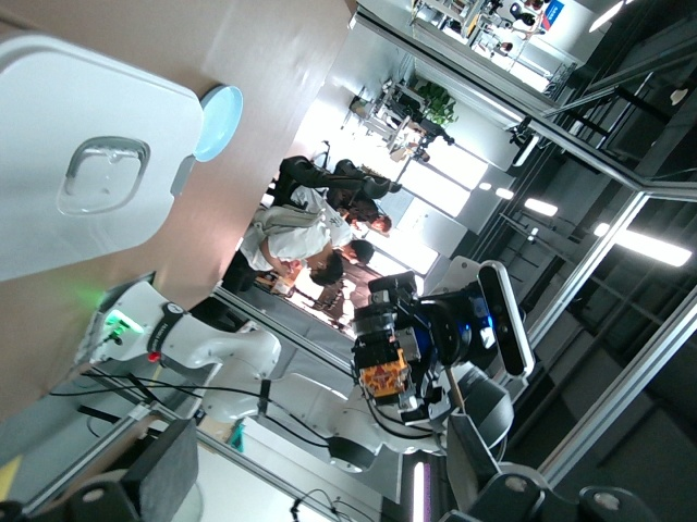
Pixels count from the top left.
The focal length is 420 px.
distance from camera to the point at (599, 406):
996 millimeters.
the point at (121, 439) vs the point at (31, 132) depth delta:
1284 millimeters.
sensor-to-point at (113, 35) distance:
571 millimeters.
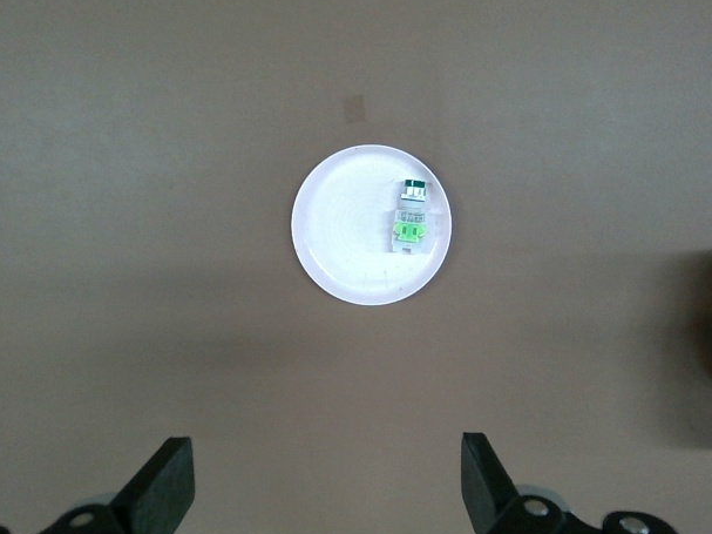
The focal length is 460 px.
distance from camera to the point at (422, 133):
521 millimeters.
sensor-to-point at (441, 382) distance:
568 millimeters.
